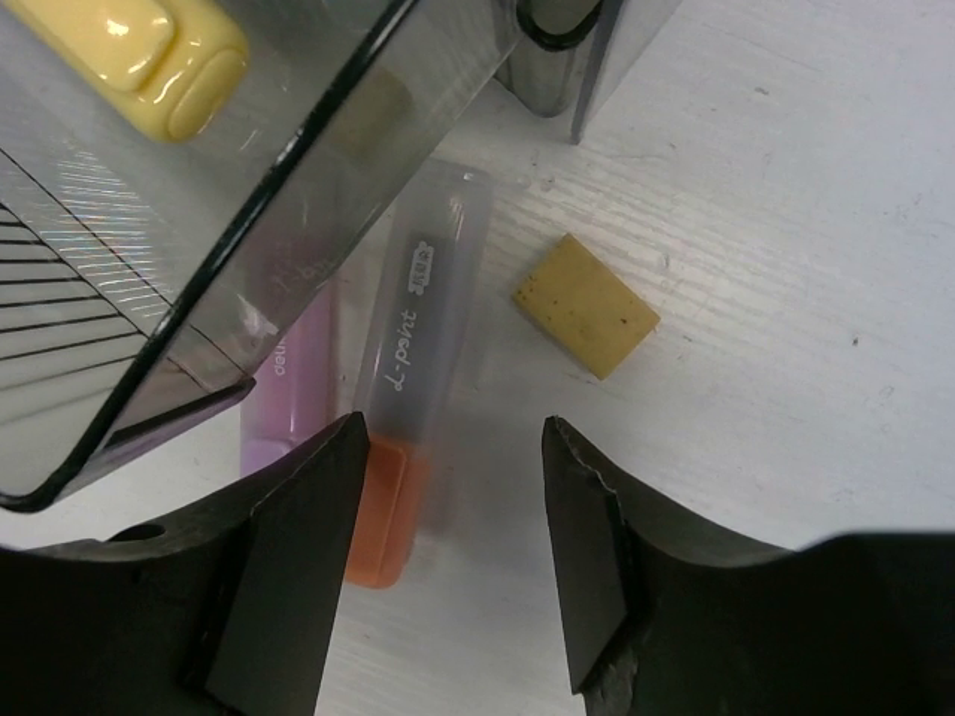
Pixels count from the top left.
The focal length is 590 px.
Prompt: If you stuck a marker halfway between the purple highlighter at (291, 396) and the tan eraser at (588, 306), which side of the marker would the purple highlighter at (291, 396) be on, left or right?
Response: Left.

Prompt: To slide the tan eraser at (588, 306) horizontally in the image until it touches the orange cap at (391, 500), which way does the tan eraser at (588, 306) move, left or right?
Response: Left.

